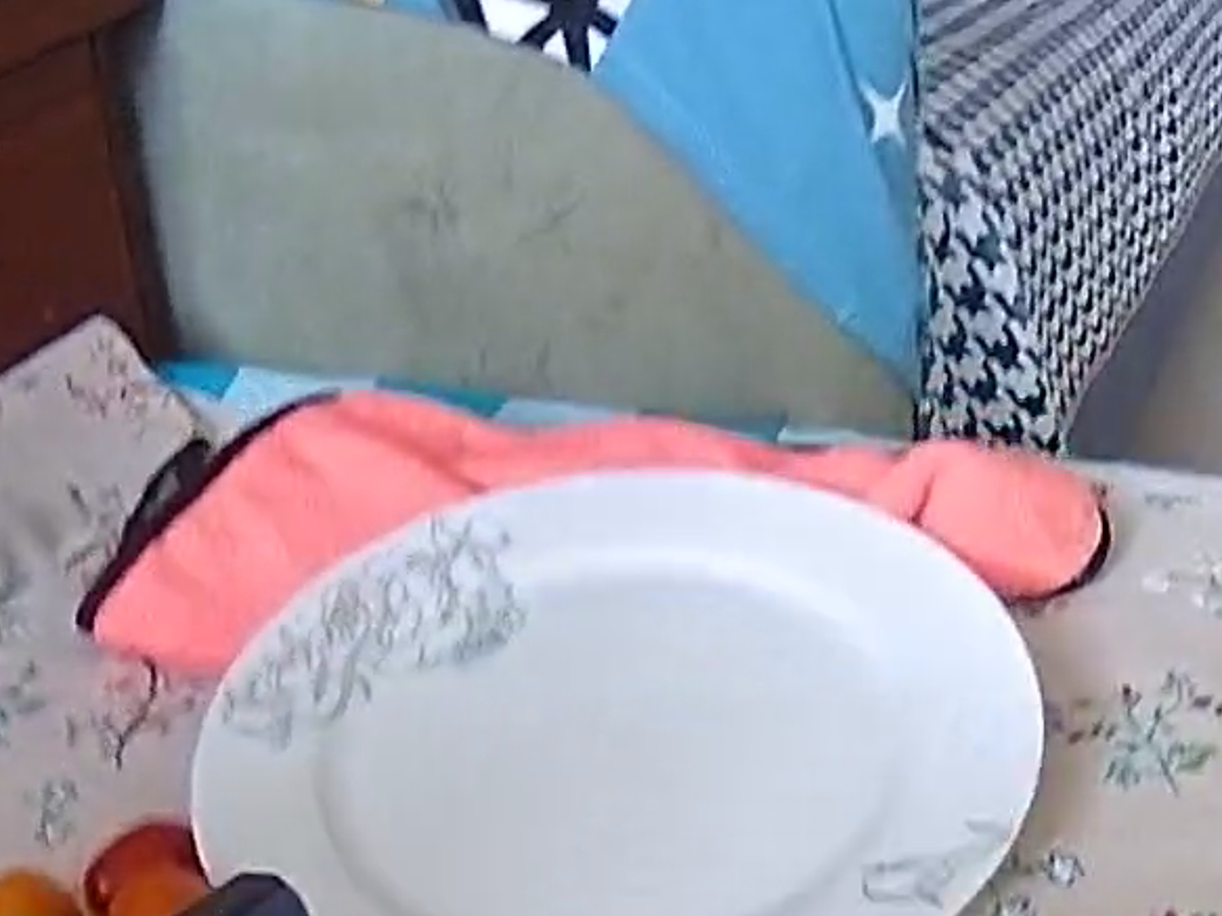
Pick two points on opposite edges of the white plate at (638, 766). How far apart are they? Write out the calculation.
Real size ≈ 20.1 cm
Opposite edges: (206, 863), (1034, 675)
Size in the image = √((1034 - 206)² + (863 - 675)²) = 849 px
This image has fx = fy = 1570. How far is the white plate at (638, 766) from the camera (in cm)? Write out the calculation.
Distance = focal length × real size / size in the image = 1570 × 20.1 / 849 = 37.2 cm
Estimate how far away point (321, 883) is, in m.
0.33
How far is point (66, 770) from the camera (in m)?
0.38
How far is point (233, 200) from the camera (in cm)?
58.7
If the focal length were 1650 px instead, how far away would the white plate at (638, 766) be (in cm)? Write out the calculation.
Distance = focal length × real size / size in the image = 1650 × 20.1 / 849 = 39.1 cm
